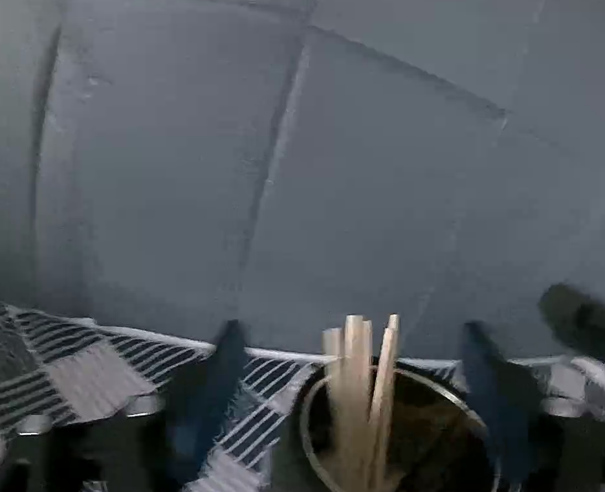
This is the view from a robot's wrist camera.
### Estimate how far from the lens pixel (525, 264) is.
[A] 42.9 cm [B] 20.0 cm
A

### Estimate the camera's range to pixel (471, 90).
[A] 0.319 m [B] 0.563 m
A

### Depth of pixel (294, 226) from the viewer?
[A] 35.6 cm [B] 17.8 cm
A

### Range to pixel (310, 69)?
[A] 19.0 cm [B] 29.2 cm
B

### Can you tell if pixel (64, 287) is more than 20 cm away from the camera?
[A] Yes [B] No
A

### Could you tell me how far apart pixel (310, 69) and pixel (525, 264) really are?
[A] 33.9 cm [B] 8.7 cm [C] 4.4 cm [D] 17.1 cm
A

